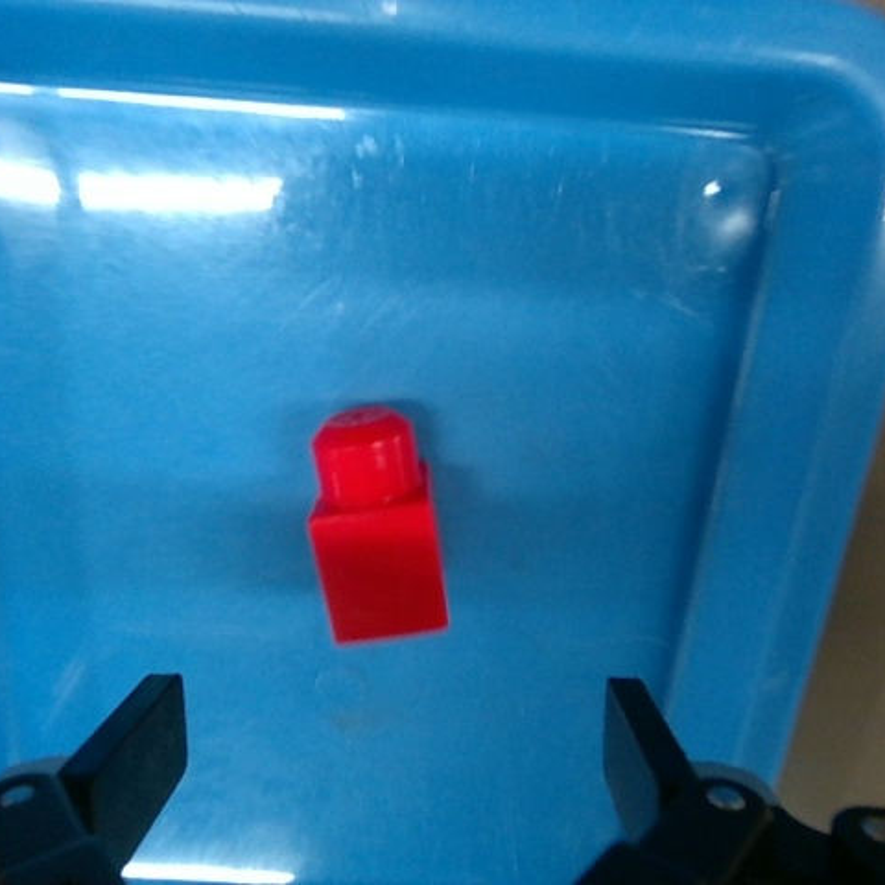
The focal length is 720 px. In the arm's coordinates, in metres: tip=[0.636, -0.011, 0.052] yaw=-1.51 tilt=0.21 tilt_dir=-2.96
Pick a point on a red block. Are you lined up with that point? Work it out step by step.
Red block: pixel (377, 563)
Going straight down, the gripper lands at: (397, 645)
Error right in the image ≈ -0.005 m
Error up in the image ≈ 0.024 m
Image right, in the arm's axes = (cos(yaw), sin(yaw)) = (cos(-1.51), sin(-1.51)) = (0.061, -0.998)
Image up, in the arm's axes = (-sin(yaw), cos(yaw)) = (0.998, 0.061)
Move = error right × image right + error up × image up = -0.005 × (0.061, -0.998) + 0.024 × (0.998, 0.061) = (0.024, 0.006) m
New position = tip + move = (0.636, -0.011) + (0.024, 0.006) = (0.660, -0.005) m
Length of the move = √(0.024² + 0.006²) = 0.025 m
Lined up (within 0.02 m)? 0.025 ≥ 0.02, so no
